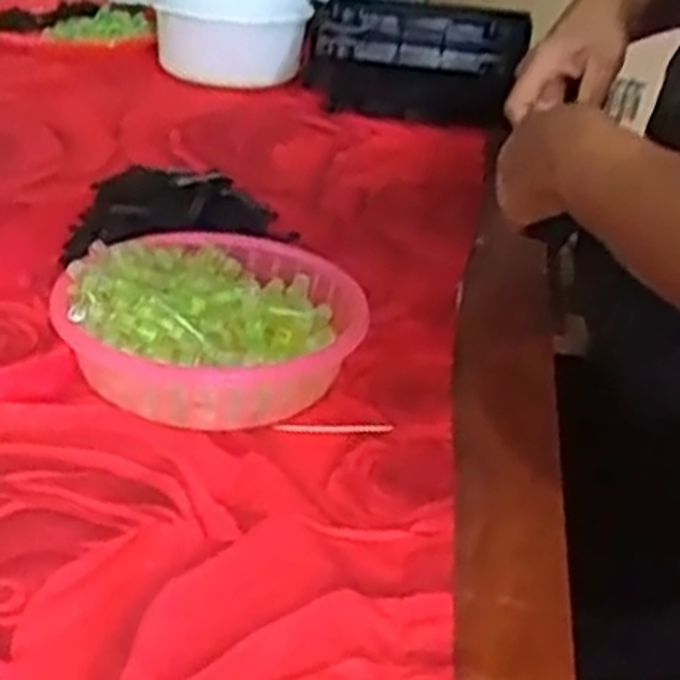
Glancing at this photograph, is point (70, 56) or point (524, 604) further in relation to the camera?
point (70, 56)

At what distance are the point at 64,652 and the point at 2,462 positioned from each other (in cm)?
13.8

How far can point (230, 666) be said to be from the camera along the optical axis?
0.440 metres

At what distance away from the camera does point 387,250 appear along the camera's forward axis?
834mm

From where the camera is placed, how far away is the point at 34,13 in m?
1.216

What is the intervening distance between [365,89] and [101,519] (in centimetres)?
67.7

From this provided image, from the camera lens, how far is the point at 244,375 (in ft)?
1.833

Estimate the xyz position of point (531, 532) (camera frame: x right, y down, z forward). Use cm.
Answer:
(9.2, 9.3, 54.3)

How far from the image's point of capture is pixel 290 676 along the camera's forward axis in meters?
0.441

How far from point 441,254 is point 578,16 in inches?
10.11

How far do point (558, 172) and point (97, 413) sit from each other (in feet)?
0.953

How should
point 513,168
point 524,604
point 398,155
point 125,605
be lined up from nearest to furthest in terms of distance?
point 125,605, point 524,604, point 513,168, point 398,155

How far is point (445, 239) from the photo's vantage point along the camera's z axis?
32.18 inches

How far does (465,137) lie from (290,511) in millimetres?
623

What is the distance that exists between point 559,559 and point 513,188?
261 mm

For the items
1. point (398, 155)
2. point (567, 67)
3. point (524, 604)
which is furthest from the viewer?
point (398, 155)

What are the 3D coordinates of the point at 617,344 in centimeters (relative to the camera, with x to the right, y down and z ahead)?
(18.5, 0.4, 77.0)

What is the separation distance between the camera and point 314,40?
1079 mm

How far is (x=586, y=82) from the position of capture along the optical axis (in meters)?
0.900

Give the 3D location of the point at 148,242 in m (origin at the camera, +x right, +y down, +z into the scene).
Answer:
(-0.111, -0.056, 0.657)

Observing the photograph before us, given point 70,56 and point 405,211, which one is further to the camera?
point 70,56

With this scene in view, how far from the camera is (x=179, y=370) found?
55.5cm

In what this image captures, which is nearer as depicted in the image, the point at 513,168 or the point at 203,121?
the point at 513,168
